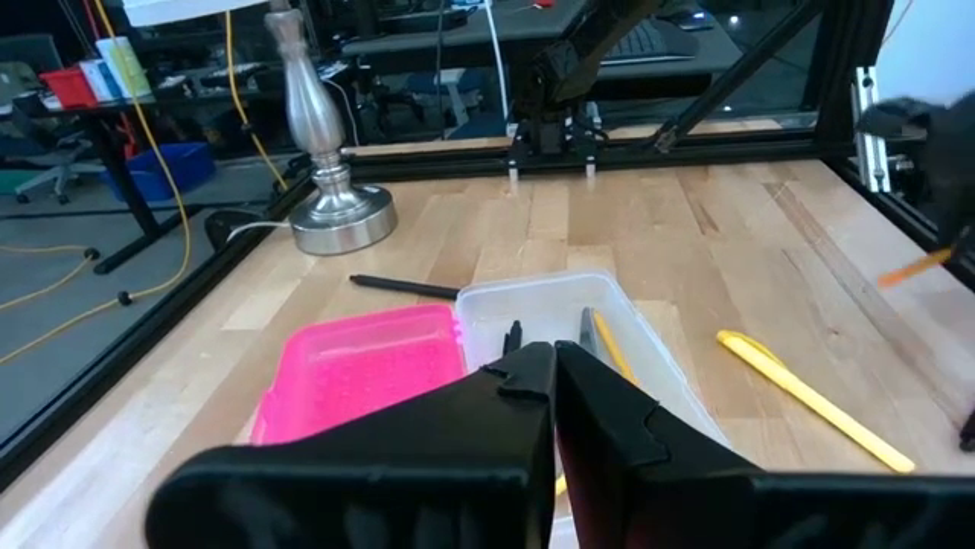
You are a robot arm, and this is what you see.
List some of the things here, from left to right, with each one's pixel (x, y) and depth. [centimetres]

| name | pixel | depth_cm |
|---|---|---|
| office chair | [49, 138] | 229.4 |
| red plastic bin | [72, 87] | 210.6 |
| blue plastic bin | [191, 165] | 338.8 |
| clear plastic container | [332, 374] | 39.8 |
| silver table lamp | [342, 217] | 58.5 |
| black pen | [450, 293] | 47.8 |
| clear plastic container | [549, 307] | 42.5 |
| yellow pen | [610, 343] | 39.1 |
| yellow pen | [750, 351] | 36.1 |

